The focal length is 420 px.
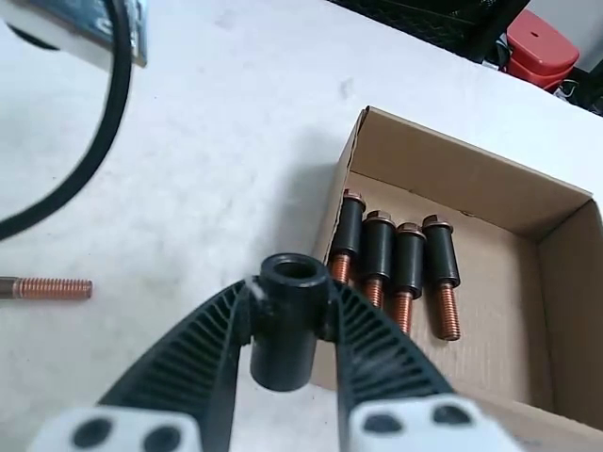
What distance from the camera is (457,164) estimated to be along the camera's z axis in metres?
0.26

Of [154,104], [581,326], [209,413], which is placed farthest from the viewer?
[154,104]

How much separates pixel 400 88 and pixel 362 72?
0.114ft

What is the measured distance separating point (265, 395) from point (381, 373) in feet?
0.39

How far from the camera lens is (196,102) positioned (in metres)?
0.28

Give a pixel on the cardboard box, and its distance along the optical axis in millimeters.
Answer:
[452, 156], 254 millimeters

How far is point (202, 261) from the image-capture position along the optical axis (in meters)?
0.22

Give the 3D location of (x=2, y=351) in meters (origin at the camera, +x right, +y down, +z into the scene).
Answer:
(-0.127, 0.052, 0.174)

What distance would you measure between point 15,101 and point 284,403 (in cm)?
22.7

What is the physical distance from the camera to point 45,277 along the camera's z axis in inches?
7.69

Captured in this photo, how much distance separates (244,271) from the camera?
0.22m

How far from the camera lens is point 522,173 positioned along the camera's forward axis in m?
0.25

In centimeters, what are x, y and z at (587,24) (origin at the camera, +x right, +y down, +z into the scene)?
(94.7, -69.0, 144.8)

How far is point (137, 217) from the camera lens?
0.22 meters

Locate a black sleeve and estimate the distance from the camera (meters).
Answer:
(284, 352), 0.126 meters

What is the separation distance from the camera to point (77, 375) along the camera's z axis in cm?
17.7

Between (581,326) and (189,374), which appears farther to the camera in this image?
(581,326)

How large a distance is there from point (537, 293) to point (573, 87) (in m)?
1.57

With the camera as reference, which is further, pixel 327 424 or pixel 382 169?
pixel 382 169
